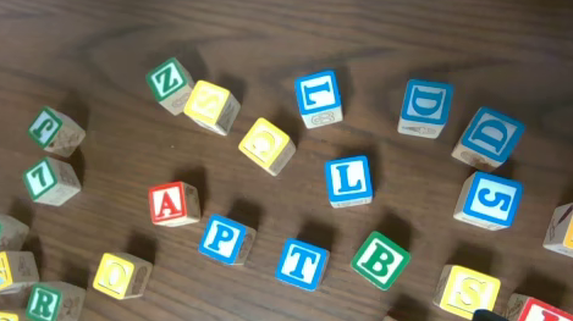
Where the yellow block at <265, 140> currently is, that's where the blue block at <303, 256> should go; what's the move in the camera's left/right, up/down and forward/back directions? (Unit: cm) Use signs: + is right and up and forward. (-2.7, 8.5, 1.8)
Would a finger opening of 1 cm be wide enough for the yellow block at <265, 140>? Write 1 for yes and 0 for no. 0
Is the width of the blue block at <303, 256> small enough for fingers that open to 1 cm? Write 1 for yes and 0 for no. 0
